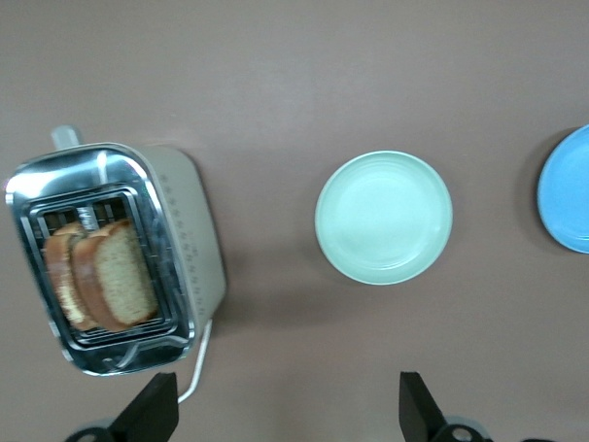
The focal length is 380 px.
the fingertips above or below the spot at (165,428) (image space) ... above
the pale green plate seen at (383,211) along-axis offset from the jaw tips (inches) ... 16
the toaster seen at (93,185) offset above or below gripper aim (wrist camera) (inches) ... up 4
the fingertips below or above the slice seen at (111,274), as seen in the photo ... below
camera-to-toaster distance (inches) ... 15
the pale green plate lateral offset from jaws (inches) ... right 4
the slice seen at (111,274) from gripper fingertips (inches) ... 11
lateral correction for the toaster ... left
